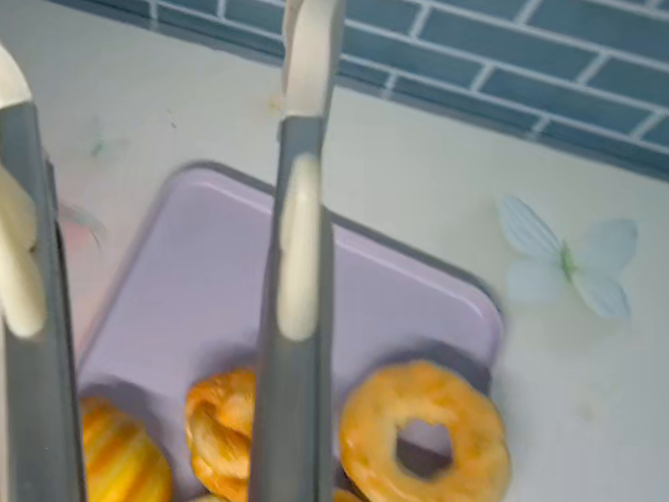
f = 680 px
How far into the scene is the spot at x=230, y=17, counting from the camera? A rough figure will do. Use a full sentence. The spot at x=230, y=17 lies at roughly 0.58 metres from the camera.
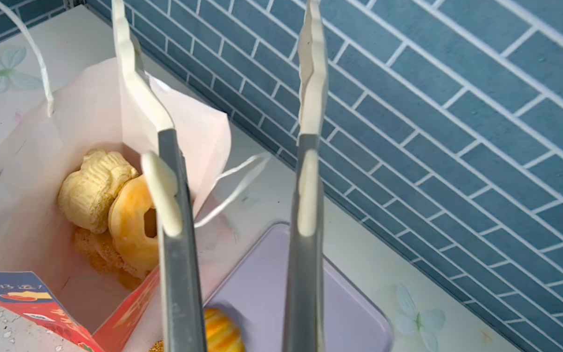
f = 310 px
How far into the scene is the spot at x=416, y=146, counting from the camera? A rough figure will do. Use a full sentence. The spot at x=416, y=146 lies at roughly 0.52 metres from the camera.
